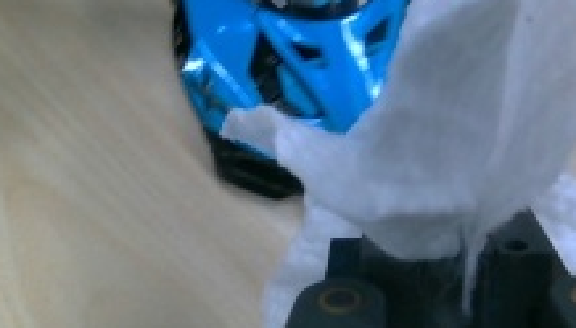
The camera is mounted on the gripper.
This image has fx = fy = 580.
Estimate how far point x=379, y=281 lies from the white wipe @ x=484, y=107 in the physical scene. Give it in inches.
1.0 in

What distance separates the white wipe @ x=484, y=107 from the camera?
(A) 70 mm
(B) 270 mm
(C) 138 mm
(A)

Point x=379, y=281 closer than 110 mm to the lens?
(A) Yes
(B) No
(A)

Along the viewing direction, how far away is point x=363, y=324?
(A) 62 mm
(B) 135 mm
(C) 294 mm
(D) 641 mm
(A)

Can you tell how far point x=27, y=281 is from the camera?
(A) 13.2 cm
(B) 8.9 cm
(A)

